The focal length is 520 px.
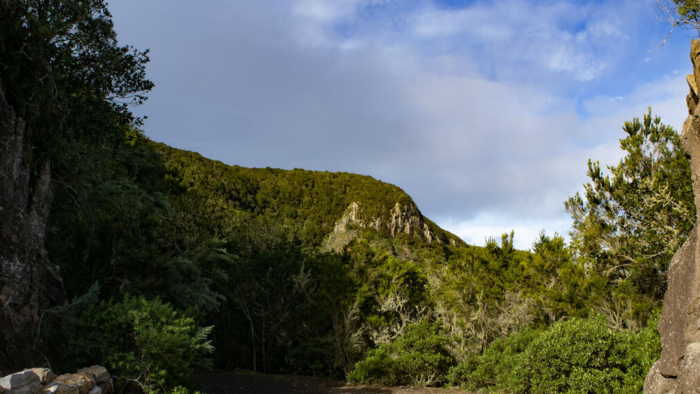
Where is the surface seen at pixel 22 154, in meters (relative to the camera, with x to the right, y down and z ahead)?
(-6.42, -0.83, 10.39)

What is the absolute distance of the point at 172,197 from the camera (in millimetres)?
23010

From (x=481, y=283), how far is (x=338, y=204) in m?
25.5

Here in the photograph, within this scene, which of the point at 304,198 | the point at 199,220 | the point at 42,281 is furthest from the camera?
the point at 304,198

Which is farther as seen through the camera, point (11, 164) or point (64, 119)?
point (64, 119)

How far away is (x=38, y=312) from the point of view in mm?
9545

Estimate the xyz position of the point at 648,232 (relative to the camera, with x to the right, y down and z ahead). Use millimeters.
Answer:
(7351, 868, 12573)

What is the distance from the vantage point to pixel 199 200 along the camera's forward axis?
2602cm

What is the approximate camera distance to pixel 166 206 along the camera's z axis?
1797cm

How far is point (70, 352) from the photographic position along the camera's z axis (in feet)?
30.0

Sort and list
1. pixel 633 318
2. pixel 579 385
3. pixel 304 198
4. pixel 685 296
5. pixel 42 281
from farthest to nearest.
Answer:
1. pixel 304 198
2. pixel 633 318
3. pixel 42 281
4. pixel 579 385
5. pixel 685 296

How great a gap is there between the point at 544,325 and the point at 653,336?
240 inches

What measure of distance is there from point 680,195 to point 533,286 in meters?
4.85

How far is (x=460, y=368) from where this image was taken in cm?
1389

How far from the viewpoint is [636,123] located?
13054mm

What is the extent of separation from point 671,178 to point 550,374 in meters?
6.18

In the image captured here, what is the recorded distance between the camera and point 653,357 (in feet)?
26.5

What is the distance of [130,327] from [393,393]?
23.7ft

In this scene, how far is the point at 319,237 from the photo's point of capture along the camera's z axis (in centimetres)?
3518

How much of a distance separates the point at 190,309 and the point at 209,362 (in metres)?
1.19

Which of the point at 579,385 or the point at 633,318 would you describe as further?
the point at 633,318

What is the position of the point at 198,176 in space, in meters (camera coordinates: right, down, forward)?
(-10.41, -1.40, 36.07)

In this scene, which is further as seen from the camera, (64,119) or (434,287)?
(434,287)
